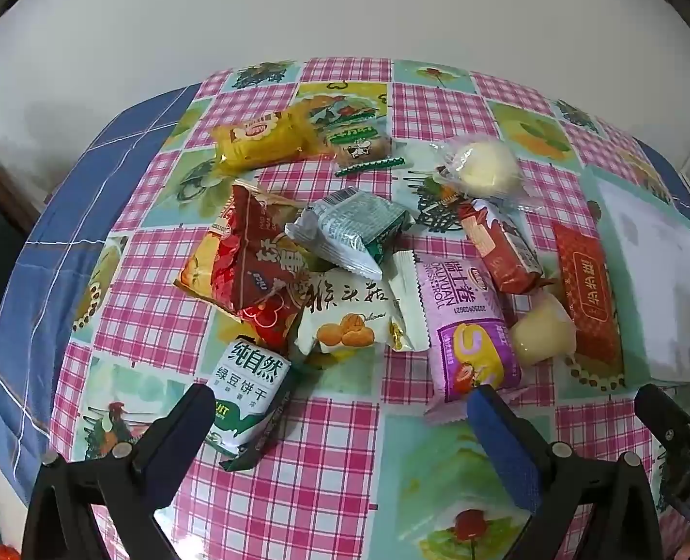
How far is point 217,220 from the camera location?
0.189 meters

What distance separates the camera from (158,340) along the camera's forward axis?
19.0cm

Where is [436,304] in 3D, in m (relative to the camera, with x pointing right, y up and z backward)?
(0.051, -0.014, -0.162)

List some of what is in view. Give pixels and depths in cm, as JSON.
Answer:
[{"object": "round bun", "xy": [482, 166], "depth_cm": 20.3}, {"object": "purple Swiss roll pack", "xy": [467, 328], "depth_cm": 14.6}, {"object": "red chip bag", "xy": [245, 265], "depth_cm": 13.6}, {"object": "flat red cake pack", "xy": [586, 291], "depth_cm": 17.8}, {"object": "white-green biscuit pack", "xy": [250, 395], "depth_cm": 14.3}, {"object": "jelly cup", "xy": [543, 335], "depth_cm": 14.7}]

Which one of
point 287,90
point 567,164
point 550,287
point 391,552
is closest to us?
point 391,552

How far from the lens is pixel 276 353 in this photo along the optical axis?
173 millimetres

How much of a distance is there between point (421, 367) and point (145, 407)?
0.641 ft

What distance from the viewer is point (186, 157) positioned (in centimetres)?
29.6

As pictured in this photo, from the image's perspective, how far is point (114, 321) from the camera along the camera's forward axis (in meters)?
0.200

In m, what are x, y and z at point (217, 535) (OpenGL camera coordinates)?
(-0.078, -0.155, -0.118)

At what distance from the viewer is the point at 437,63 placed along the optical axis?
1.171 feet

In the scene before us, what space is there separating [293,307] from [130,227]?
22.5cm

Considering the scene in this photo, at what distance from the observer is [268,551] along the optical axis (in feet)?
0.374

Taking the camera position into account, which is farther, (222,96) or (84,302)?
(222,96)

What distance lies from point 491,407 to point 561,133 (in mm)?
403

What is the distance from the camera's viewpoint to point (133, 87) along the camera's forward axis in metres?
0.405

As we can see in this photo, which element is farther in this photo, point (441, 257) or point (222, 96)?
point (222, 96)

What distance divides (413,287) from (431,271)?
0.015 meters
